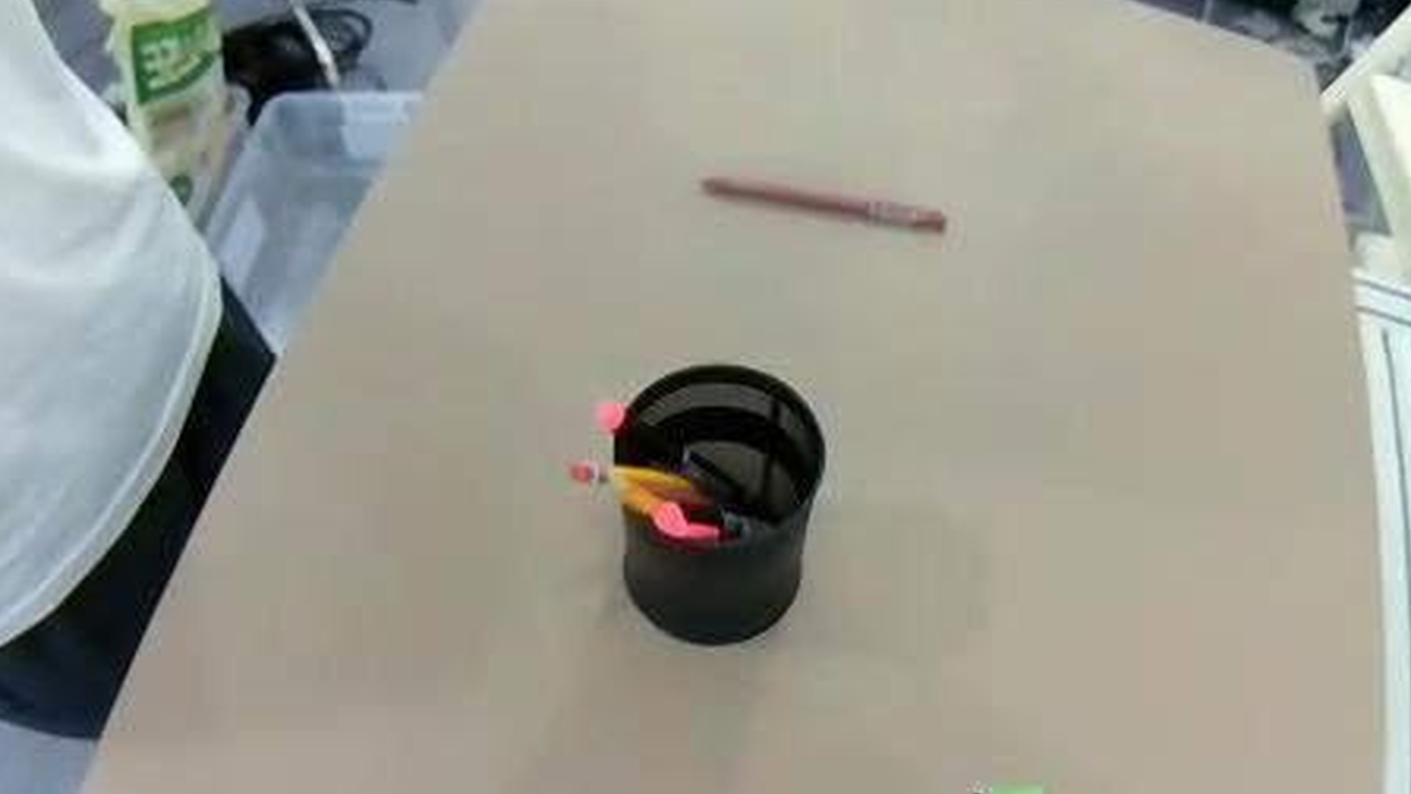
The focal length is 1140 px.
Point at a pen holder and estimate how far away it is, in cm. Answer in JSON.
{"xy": [725, 426], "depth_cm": 48.1}
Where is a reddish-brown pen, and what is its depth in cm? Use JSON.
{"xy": [886, 212], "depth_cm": 62.3}
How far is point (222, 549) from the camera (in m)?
0.534
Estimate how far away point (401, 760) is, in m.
0.486
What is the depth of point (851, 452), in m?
0.555
